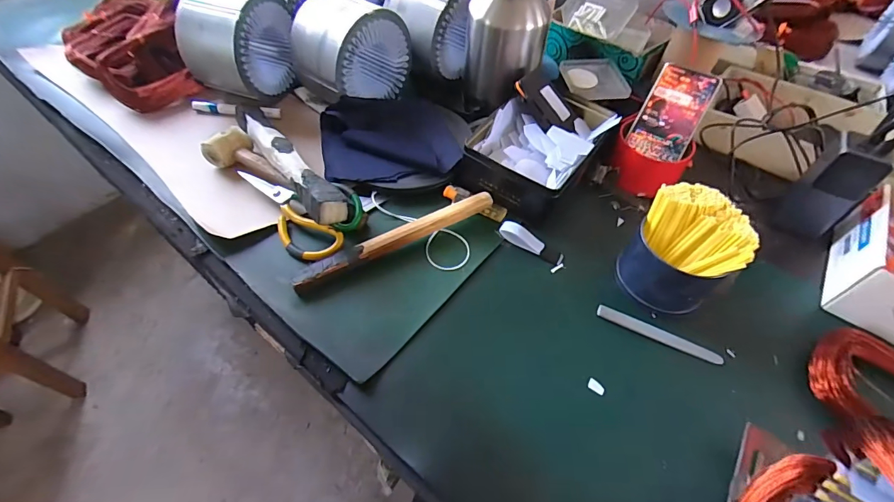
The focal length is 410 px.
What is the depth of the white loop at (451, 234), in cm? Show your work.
Opposite edges: (424, 249), (470, 249)
Physical size ≈ 5.6 cm
Apparent size = 470 - 424 = 46 px
Distance = focal length × physical size / apparent size = 410 × 5.6 / 46 = 49.9 cm
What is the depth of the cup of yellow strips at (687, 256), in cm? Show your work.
Opposite edges: (722, 192), (652, 309)
Physical size ≈ 15.0 cm
Apparent size = √((722 - 652)² + (309 - 192)²) = 136 px
Distance = focal length × physical size / apparent size = 410 × 15.0 / 136 = 45.2 cm
